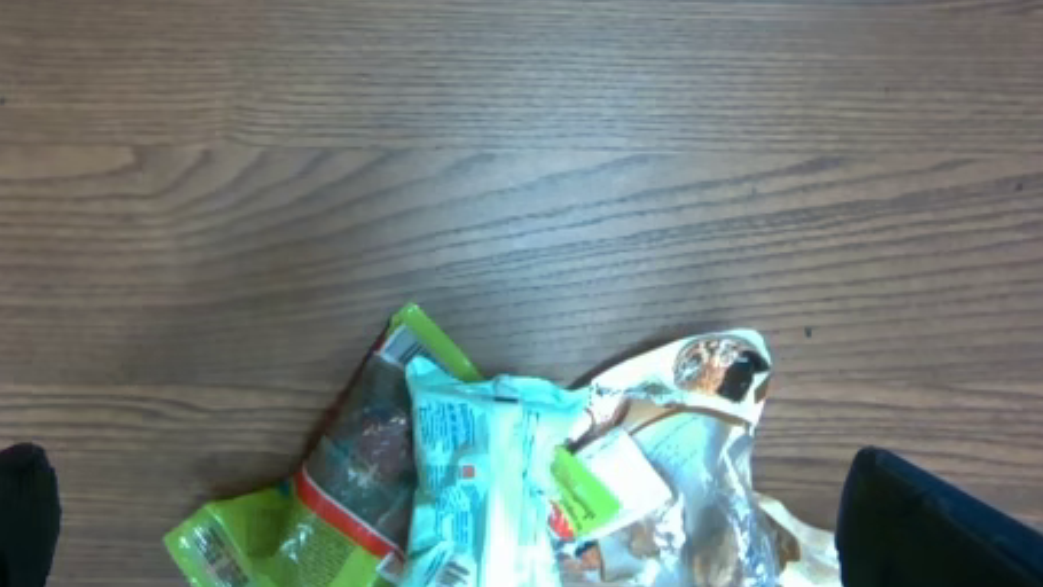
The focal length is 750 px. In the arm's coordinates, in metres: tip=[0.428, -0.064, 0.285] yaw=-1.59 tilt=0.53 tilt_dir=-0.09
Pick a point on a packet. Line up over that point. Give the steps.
Packet: at (285, 553)
Going straight down, the gripper lands at: (413, 332)
Error right in the image ≈ -0.056 m
Error up in the image ≈ -0.097 m
Image right, in the arm's axes = (cos(yaw), sin(yaw)) = (cos(-1.59), sin(-1.59)) = (-0.019, -1.000)
Image up, in the arm's axes = (-sin(yaw), cos(yaw)) = (1.000, -0.019)
Move = error right × image right + error up × image up = -0.056 × (-0.019, -1.000) + (-0.097) × (1.000, -0.019) = (-0.096, 0.058) m
Target = tip + move = (0.428, -0.064) + (-0.096, 0.058) = (0.332, -0.006) m
Distance to move = √((-0.096)² + 0.058²) = 0.112 m
Lined up to begin with (within 0.02 m)? 0.112 ≥ 0.02, so no
